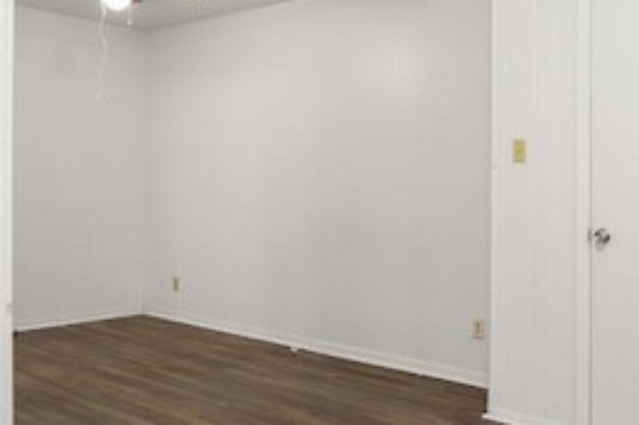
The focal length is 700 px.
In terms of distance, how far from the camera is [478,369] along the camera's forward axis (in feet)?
14.2

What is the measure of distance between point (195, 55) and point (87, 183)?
146 centimetres

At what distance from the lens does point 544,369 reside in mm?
3447

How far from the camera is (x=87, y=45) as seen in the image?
625cm

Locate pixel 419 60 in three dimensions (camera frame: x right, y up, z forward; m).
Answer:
(0.68, 1.03, 4.62)

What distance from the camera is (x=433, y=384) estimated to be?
437cm

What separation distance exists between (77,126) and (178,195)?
1026mm

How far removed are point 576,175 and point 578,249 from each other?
1.17 ft

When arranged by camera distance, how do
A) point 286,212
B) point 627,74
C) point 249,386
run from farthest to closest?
point 286,212, point 249,386, point 627,74

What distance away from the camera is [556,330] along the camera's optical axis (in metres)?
3.39

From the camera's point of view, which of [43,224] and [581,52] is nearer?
[581,52]

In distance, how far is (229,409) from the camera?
3870 mm

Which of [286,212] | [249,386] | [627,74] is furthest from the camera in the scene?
[286,212]

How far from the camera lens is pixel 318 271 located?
5284 mm

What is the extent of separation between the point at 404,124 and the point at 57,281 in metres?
3.33

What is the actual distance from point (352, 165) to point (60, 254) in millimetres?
2751

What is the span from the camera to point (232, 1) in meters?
5.51

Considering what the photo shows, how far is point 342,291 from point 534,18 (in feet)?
8.10

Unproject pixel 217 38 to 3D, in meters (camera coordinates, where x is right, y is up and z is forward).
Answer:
(-0.84, 1.50, 6.03)

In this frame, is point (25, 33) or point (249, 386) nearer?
point (249, 386)

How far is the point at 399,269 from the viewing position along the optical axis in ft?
15.7

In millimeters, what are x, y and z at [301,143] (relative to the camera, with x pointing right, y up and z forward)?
(-119, 537, 5385)

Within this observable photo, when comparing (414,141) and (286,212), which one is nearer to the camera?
(414,141)
